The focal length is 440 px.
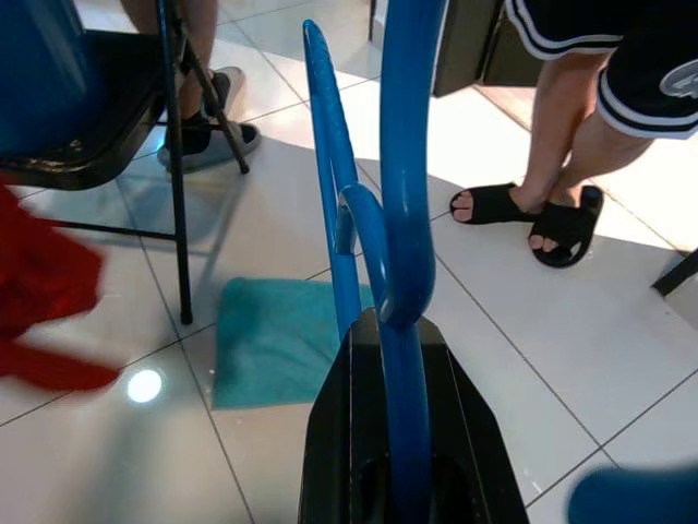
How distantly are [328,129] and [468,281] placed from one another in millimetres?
854

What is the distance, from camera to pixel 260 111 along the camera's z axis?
133.5cm

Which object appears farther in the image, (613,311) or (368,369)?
(613,311)

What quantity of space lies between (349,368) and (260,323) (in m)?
0.833

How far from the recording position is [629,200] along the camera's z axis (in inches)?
43.67

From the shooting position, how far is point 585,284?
3.106 ft

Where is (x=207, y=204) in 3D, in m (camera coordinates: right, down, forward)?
(-0.342, -0.119, 1.063)

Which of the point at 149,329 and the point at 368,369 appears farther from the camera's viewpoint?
the point at 149,329

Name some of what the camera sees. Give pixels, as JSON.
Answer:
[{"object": "blue plastic hanger", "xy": [400, 164]}]

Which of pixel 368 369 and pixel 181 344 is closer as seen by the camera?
pixel 368 369

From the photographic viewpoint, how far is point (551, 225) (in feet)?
3.166

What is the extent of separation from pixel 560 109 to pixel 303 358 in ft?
2.173

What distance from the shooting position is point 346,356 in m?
0.079

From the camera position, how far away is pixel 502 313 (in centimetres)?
89.8

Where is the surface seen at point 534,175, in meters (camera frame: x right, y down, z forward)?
(0.399, -0.168, 0.933)

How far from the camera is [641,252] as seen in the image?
1.001 m

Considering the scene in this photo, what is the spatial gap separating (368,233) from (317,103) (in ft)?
0.318

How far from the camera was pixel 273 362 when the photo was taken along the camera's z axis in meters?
0.829
